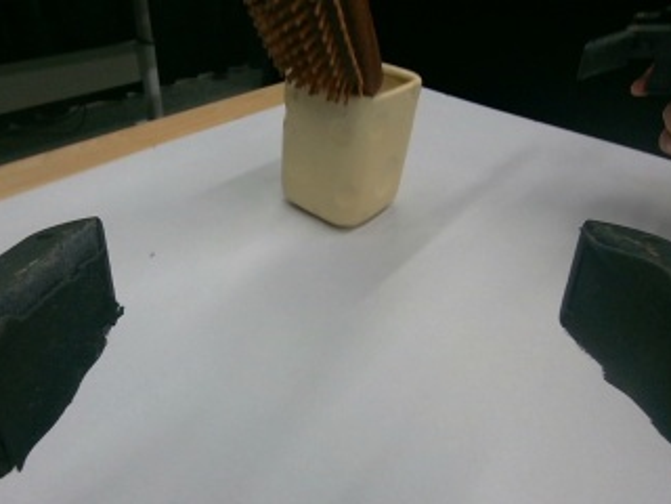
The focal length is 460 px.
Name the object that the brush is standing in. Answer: A cream cup
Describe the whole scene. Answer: A cream, square-sided cup holding a brown bristled brush stands on a white surface with a wooden edge. Two dark gripper fingers frame the view from the left and right. The background is mostly dark, with part of a hand visible at the right edge.
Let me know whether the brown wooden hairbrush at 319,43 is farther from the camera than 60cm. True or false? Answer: false
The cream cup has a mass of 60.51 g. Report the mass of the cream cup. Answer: 60.51 g
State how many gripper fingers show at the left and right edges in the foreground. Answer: Two
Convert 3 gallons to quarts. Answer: 12 quarts
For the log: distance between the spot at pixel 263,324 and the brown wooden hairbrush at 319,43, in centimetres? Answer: about 17.6cm
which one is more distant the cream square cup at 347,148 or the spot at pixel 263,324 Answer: the cream square cup at 347,148
